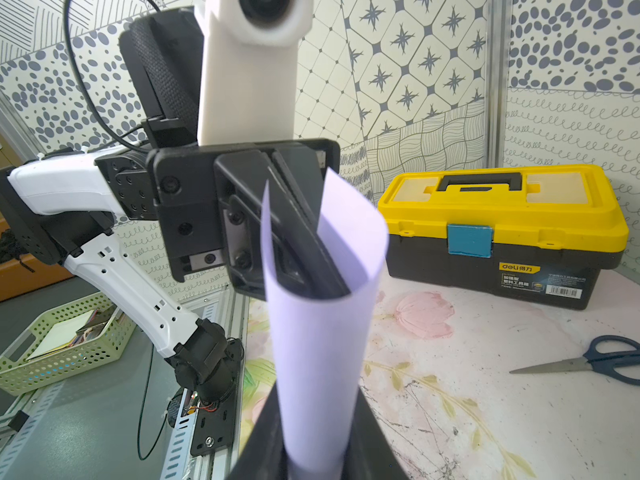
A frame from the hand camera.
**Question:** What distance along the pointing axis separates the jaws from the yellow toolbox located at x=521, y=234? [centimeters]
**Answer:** Around 30.4cm.

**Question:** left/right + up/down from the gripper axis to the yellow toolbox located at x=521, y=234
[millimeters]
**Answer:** 315mm right; 93mm down.

